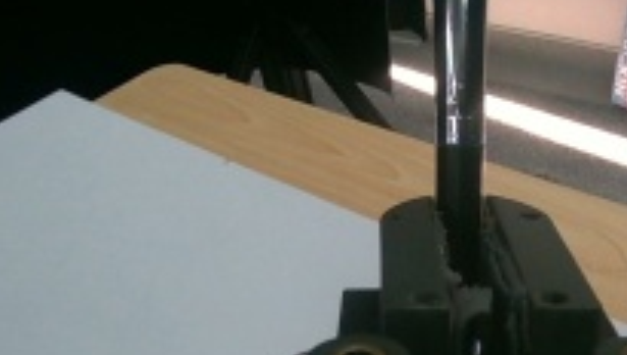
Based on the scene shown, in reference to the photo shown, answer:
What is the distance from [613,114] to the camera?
1509 mm

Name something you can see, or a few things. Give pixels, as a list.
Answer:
- stick (457, 44)

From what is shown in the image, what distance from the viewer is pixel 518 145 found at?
148.9 cm

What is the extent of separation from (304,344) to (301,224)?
0.278 feet

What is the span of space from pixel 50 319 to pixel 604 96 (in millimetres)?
1512

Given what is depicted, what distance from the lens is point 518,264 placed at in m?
0.08

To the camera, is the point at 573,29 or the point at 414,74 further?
the point at 414,74

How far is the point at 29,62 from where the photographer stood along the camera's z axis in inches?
42.00

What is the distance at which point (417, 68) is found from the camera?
1859mm

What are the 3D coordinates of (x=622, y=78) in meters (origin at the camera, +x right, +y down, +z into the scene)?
(0.710, -0.231, 1.473)

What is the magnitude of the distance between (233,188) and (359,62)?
1166 millimetres

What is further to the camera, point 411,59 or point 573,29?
point 411,59

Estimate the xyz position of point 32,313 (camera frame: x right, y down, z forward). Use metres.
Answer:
(-0.143, 0.071, 0.357)

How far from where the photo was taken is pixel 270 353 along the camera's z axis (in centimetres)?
30.7

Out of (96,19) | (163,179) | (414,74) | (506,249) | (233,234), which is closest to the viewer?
(506,249)

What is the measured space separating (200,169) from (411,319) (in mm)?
367

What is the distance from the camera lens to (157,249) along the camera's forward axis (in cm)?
38.0

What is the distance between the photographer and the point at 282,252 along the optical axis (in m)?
0.36
